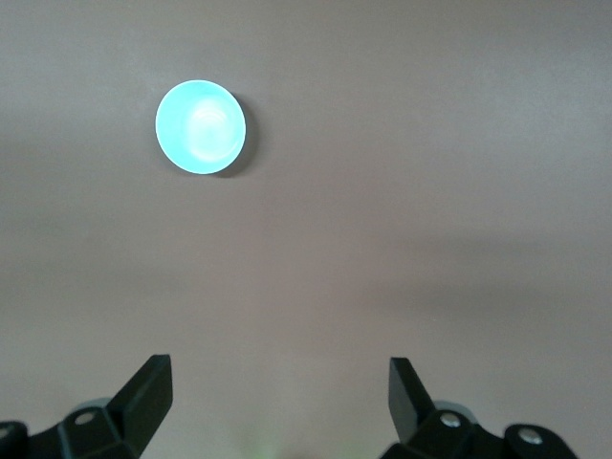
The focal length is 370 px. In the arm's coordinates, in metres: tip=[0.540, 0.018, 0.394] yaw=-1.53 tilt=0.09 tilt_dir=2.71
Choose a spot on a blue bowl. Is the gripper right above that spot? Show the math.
Blue bowl: pixel (201, 126)
Spot straight below the gripper: (309, 219)
Gap right in the image ≈ -0.150 m
Gap up in the image ≈ 0.133 m
Image right, in the arm's axes = (cos(yaw), sin(yaw)) = (cos(-1.53), sin(-1.53)) = (0.041, -0.999)
Image up, in the arm's axes = (-sin(yaw), cos(yaw)) = (0.999, 0.041)
Move = gap right × image right + gap up × image up = -0.150 × (0.041, -0.999) + 0.133 × (0.999, 0.041) = (0.127, 0.155) m
New position = tip + move = (0.540, 0.018) + (0.127, 0.155) = (0.667, 0.173) m
Distance to move = √(0.127² + 0.155²) = 0.200 m
Lined up (within 0.02 m)? 0.200 ≥ 0.02, so no
